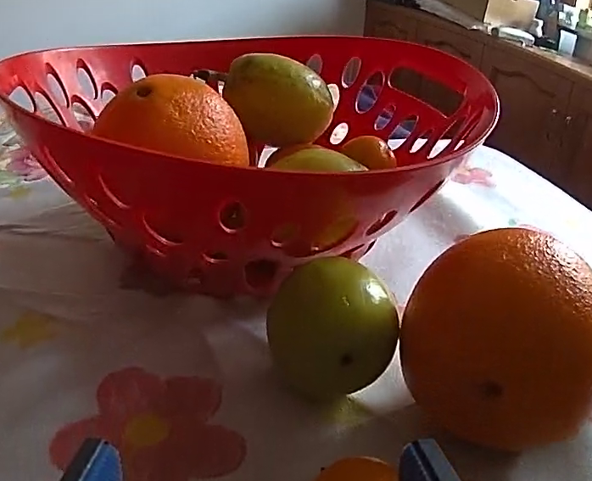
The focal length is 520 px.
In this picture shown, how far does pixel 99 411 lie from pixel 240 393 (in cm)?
5.5

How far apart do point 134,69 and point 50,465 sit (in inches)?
9.95

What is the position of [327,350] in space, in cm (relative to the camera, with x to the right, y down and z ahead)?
(1.1, 3.7, 17.5)

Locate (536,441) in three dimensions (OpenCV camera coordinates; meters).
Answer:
(0.082, 0.064, 0.152)

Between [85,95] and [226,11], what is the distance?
1.902 metres

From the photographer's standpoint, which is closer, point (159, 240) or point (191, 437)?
point (191, 437)

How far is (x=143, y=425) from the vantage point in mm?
175

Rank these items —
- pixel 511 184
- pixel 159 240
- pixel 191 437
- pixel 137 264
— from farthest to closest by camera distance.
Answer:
1. pixel 511 184
2. pixel 137 264
3. pixel 159 240
4. pixel 191 437

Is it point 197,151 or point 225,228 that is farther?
point 197,151

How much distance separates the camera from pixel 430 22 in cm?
181.3

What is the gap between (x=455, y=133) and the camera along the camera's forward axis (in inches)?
10.19

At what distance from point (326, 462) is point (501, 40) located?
5.486 ft

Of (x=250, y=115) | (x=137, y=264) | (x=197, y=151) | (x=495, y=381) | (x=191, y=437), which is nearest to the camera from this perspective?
(x=495, y=381)

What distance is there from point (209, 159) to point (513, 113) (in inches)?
61.25

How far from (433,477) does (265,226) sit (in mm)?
106

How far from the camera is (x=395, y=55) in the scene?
31.8 centimetres

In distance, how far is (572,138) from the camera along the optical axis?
4.366 ft

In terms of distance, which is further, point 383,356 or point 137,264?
point 137,264

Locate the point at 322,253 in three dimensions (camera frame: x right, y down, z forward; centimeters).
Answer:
(1.1, 0.5, 20.7)

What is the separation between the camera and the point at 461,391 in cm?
15.3

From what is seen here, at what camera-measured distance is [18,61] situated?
0.226 m

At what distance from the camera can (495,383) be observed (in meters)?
0.146

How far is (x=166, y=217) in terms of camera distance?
0.578 feet
